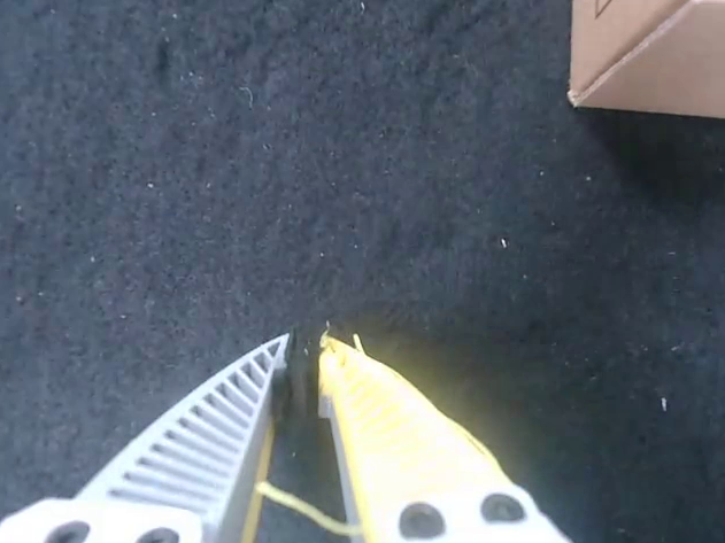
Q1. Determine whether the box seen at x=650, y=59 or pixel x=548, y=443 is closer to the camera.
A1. box seen at x=650, y=59

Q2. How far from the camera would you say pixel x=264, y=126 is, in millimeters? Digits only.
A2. 138

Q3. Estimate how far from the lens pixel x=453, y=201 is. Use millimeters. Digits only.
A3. 139

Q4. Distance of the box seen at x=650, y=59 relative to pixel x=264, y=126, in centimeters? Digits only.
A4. 9.1

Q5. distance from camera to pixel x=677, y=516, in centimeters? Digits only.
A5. 13.7

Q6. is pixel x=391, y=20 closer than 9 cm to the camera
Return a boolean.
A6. false

